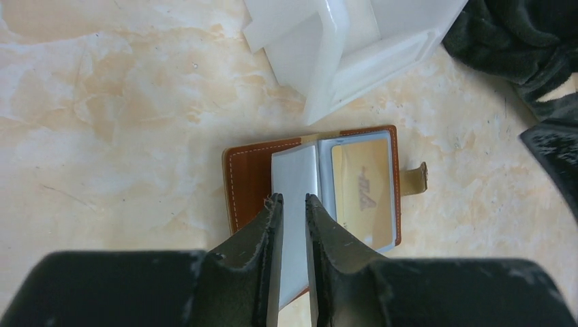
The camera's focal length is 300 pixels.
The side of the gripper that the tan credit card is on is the right.
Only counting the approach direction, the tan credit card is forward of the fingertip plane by 0.050 meters.
